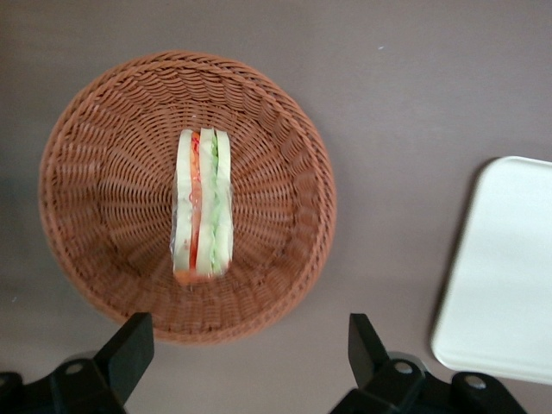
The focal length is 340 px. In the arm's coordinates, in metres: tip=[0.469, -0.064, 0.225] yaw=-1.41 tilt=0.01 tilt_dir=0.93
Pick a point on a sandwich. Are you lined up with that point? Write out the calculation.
Sandwich: at (204, 205)
Spot straight below the gripper: (267, 227)
Offset right in the image ≈ -0.052 m
Offset up in the image ≈ 0.037 m
Image right, in the arm's axes = (cos(yaw), sin(yaw)) = (cos(-1.41), sin(-1.41)) = (0.160, -0.987)
Image up, in the arm's axes = (-sin(yaw), cos(yaw)) = (0.987, 0.160)
Move = offset right · image right + offset up · image up = -0.052 · (0.160, -0.987) + 0.037 · (0.987, 0.160) = (0.028, 0.057) m
Target = tip + move = (0.469, -0.064) + (0.028, 0.057) = (0.497, -0.007) m
Length of the move = √(0.028² + 0.057²) = 0.064 m
Lined up (within 0.02 m)? 0.064 ≥ 0.02, so no
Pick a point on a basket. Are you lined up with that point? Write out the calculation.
Basket: at (103, 172)
Spot straight below the gripper: (267, 227)
Offset right in the image ≈ -0.178 m
Offset up in the image ≈ 0.063 m
Image right, in the arm's axes = (cos(yaw), sin(yaw)) = (cos(-1.41), sin(-1.41)) = (0.160, -0.987)
Image up, in the arm's axes = (-sin(yaw), cos(yaw)) = (0.987, 0.160)
Move = offset right · image right + offset up · image up = -0.178 · (0.160, -0.987) + 0.063 · (0.987, 0.160) = (0.034, 0.186) m
Target = tip + move = (0.469, -0.064) + (0.034, 0.186) = (0.503, 0.122) m
Length of the move = √(0.034² + 0.186²) = 0.189 m
Lined up (within 0.02 m)? 0.189 ≥ 0.02, so no
